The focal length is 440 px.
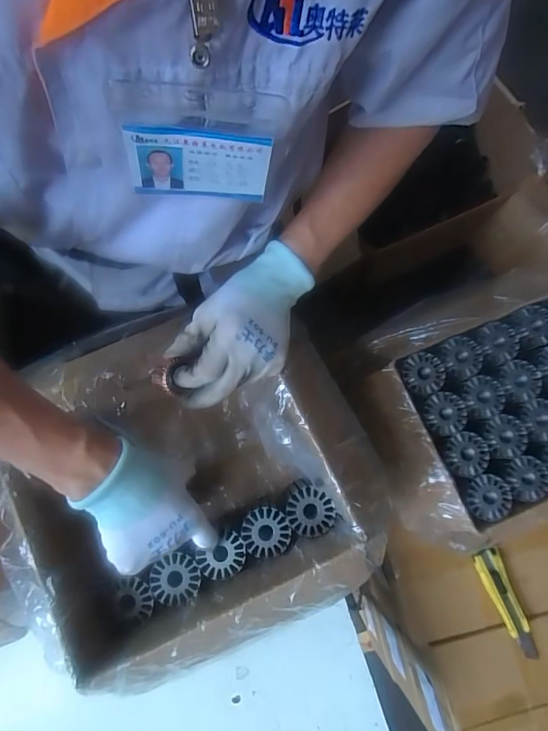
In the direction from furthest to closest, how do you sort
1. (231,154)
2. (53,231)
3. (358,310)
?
(358,310) → (53,231) → (231,154)

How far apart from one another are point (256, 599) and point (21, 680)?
349 millimetres

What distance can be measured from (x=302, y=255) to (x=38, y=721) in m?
0.600

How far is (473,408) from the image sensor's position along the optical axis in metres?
0.540

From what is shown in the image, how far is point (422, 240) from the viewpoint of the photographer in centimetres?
115.9

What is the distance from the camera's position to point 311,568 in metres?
0.391

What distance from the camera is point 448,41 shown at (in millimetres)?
285

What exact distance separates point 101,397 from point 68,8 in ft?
1.024

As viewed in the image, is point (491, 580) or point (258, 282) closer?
point (258, 282)

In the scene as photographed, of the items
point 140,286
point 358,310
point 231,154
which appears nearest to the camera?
point 231,154

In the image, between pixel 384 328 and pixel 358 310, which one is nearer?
pixel 384 328

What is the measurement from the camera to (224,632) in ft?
1.287

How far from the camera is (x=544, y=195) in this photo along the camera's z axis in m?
1.101

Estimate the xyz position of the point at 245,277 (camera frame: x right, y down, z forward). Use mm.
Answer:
(-27, -81, 407)

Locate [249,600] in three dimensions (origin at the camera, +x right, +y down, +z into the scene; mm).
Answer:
(-22, 206, 387)

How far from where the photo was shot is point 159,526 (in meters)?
0.376

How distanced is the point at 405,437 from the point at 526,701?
1.449 feet

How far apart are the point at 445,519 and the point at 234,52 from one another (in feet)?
1.700

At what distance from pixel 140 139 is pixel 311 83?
10.3 centimetres

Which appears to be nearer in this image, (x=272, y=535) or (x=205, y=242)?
(x=205, y=242)

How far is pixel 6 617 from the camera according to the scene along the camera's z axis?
42.3 centimetres

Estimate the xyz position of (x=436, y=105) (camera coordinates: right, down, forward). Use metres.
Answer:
(0.125, -0.201, 0.345)

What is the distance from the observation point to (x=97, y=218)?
331 millimetres
